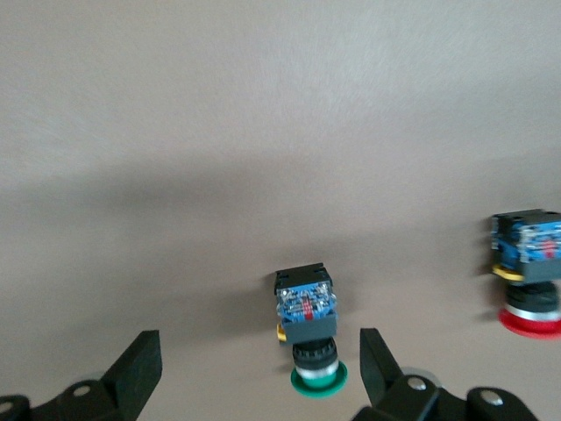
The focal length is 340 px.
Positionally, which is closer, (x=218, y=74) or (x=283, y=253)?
(x=218, y=74)

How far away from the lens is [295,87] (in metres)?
0.200

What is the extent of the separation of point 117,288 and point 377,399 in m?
0.180

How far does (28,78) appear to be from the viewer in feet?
0.631

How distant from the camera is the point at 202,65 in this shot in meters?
0.195

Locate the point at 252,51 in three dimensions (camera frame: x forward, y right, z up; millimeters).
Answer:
(194, -18, 92)

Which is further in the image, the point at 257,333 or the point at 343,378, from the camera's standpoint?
the point at 257,333

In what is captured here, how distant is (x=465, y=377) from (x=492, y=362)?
0.023m

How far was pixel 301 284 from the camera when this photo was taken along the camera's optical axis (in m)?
0.199

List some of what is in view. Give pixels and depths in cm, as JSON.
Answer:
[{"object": "green-capped button", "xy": [308, 331], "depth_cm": 20.3}, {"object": "red-capped button", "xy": [529, 274], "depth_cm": 20.2}]

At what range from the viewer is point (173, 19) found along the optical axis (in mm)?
188

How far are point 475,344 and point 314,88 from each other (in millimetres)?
214

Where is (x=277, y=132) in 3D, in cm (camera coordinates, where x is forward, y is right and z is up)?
(20.6, -0.3, 4.8)

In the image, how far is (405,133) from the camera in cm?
20.8

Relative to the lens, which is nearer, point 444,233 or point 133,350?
point 133,350

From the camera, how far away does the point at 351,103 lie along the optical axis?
0.667 ft

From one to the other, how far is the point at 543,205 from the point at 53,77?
315 millimetres

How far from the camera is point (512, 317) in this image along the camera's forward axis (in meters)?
0.224
